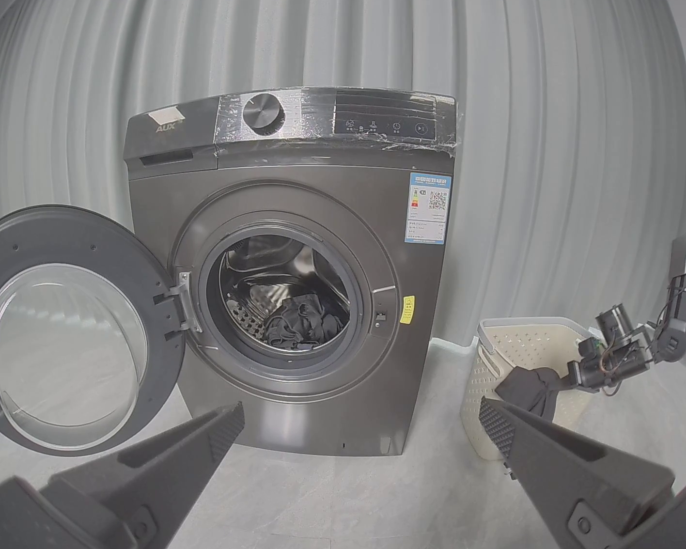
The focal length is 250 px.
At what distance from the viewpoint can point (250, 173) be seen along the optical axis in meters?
0.376

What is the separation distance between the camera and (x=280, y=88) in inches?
13.26

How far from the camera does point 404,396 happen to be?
51.3 cm

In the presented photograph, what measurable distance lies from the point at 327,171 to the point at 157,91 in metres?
1.034

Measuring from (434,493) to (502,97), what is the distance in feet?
4.347

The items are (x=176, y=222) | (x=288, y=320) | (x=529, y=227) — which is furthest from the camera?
(x=529, y=227)

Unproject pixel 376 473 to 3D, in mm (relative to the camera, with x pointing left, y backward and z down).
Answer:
(-83, -561, 538)

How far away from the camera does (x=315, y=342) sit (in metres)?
0.588

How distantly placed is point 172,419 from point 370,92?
3.390 feet

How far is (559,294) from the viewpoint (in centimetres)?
102.7

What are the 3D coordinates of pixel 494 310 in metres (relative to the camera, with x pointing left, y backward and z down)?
(-0.712, -1.055, 0.170)

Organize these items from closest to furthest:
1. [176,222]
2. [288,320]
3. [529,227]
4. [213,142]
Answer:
[213,142] < [176,222] < [288,320] < [529,227]

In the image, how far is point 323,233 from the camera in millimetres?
414

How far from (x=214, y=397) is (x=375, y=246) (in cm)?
53.3

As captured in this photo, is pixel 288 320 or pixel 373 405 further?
pixel 288 320

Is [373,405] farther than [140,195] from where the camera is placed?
Yes

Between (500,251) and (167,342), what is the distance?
119.0 centimetres

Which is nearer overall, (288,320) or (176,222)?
(176,222)

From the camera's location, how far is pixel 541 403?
1.307ft

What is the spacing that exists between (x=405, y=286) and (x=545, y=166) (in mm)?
983

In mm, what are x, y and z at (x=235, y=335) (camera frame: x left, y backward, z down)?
(247, -544, 137)

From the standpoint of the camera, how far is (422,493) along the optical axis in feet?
1.625

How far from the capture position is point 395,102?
33.0 cm
